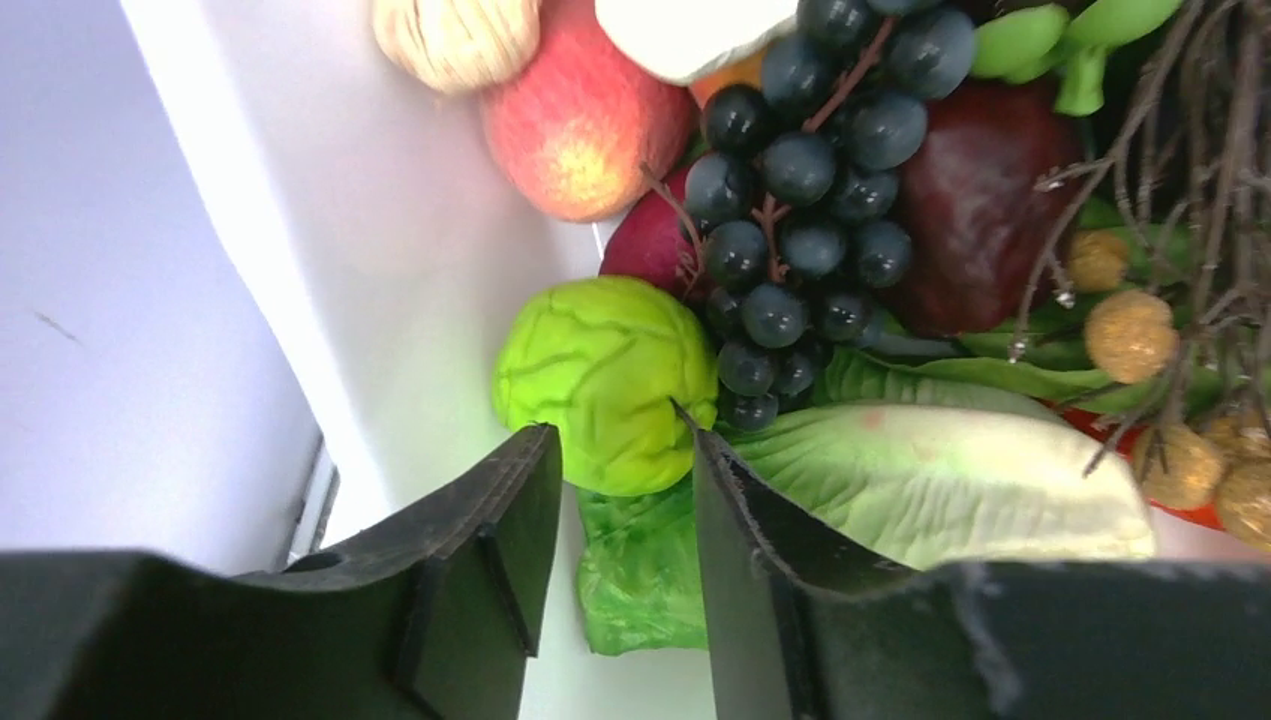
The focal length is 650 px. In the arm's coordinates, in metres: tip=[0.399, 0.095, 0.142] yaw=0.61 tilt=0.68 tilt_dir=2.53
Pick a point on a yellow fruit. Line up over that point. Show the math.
Yellow fruit: pixel (1132, 336)
Where the gripper would land: (653, 406)
Gap right in the picture ≈ 0.116 m
Gap up in the picture ≈ 0.020 m
Picture right, in the arm's axes = (cos(yaw), sin(yaw)) = (cos(0.61), sin(0.61)) = (0.820, 0.573)
Picture up, in the arm's axes = (-sin(yaw), cos(yaw)) = (-0.573, 0.820)
Move = gap right × picture right + gap up × picture up = 0.116 × (0.820, 0.573) + 0.020 × (-0.573, 0.820) = (0.084, 0.083) m
New position = tip + move = (0.399, 0.095) + (0.084, 0.083) = (0.483, 0.178) m
Length of the move = √(0.084² + 0.083²) = 0.118 m
Lined up already (within 0.02 m)? 0.118 ≥ 0.02, so no
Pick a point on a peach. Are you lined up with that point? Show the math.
Peach: pixel (585, 119)
Where the gripper would land: (653, 406)
Gap right in the picture ≈ -0.031 m
Gap up in the picture ≈ 0.076 m
Picture right, in the arm's axes = (cos(yaw), sin(yaw)) = (cos(0.61), sin(0.61)) = (0.820, 0.573)
Picture up, in the arm's axes = (-sin(yaw), cos(yaw)) = (-0.573, 0.820)
Move = gap right × picture right + gap up × picture up = -0.031 × (0.820, 0.573) + 0.076 × (-0.573, 0.820) = (-0.069, 0.045) m
New position = tip + move = (0.399, 0.095) + (-0.069, 0.045) = (0.330, 0.140) m
Length of the move = √((-0.069)² + 0.045²) = 0.082 m
Lined up (within 0.02 m)? 0.082 ≥ 0.02, so no
